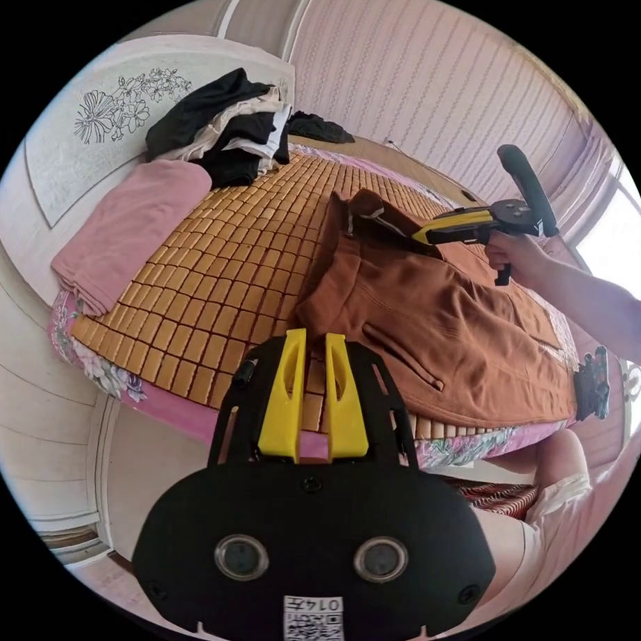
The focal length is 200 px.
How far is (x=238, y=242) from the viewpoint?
327 millimetres

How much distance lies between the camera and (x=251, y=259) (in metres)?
0.31

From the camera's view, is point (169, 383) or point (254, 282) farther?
point (254, 282)

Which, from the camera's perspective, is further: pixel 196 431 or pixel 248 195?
pixel 248 195

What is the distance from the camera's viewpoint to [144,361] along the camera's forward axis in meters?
0.19

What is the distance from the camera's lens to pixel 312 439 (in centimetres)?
20.9

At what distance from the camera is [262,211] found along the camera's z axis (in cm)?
39.1

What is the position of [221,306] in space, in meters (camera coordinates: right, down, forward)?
(-0.141, -0.021, 0.260)

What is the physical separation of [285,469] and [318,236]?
38.8cm

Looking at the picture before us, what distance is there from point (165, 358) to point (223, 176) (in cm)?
45.7

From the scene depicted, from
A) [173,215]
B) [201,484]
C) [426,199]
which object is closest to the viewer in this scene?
[201,484]

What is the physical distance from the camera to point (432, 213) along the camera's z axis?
628 millimetres

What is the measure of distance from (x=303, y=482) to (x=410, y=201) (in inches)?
33.17

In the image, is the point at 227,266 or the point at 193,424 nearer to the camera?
the point at 193,424

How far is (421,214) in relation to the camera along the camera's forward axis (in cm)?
58.6

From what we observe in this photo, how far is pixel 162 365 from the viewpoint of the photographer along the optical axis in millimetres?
200

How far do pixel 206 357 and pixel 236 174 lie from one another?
1.536 feet

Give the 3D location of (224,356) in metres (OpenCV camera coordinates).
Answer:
(-0.121, 0.044, 0.227)

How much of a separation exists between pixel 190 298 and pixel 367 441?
0.30 meters

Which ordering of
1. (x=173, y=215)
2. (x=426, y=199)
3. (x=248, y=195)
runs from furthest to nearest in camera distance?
(x=426, y=199) > (x=248, y=195) > (x=173, y=215)

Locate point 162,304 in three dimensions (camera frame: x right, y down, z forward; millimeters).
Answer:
(-234, -27, 235)

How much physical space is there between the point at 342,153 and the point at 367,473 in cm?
121.3

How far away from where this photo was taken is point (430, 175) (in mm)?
1135
